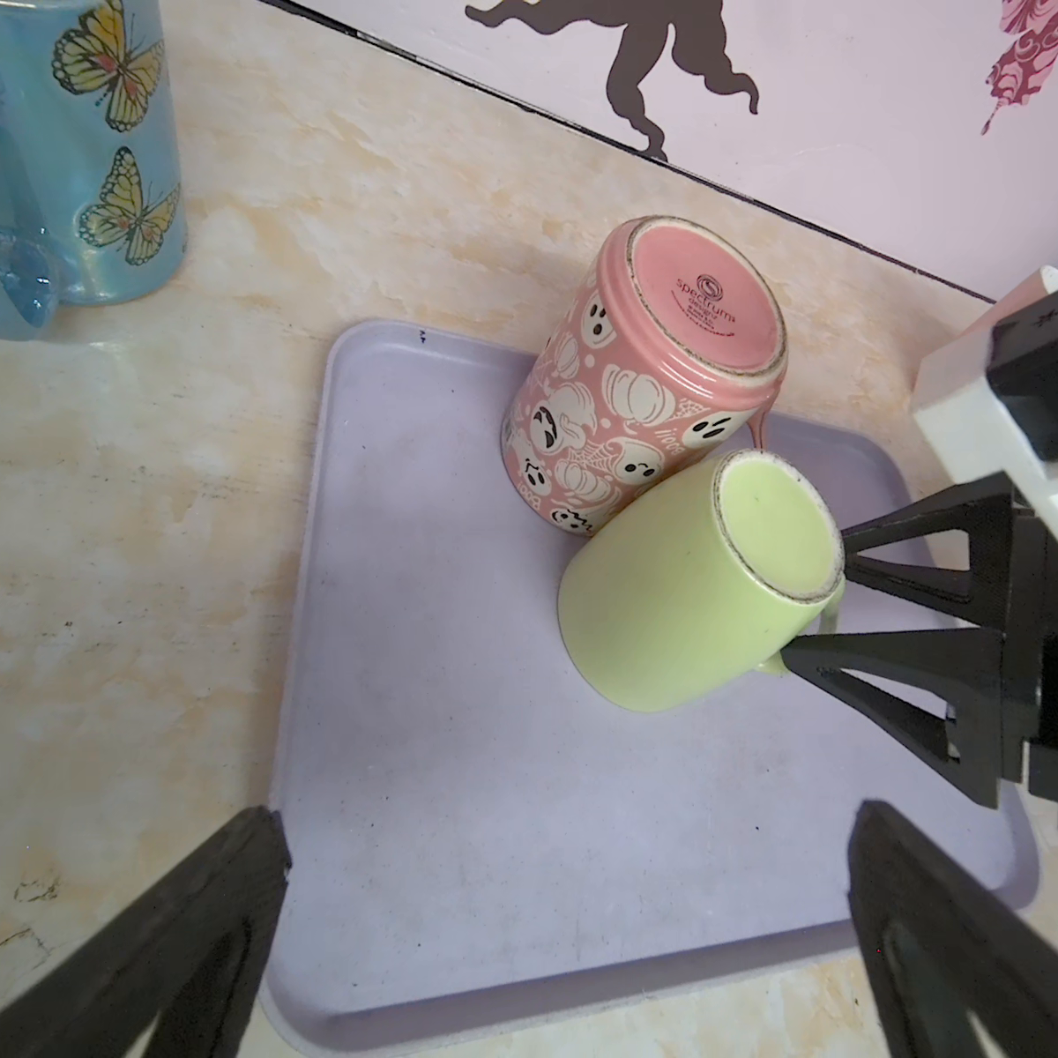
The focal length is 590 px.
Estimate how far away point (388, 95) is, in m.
0.385
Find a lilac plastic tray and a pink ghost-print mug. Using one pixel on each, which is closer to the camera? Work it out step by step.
Lilac plastic tray: at (554, 853), depth ≈ 22.6 cm
Pink ghost-print mug: at (659, 365), depth ≈ 20.5 cm
Compare the depths: 20.5 < 22.6
Closer to the camera: pink ghost-print mug
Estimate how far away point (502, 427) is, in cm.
29.9
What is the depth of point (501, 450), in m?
0.292
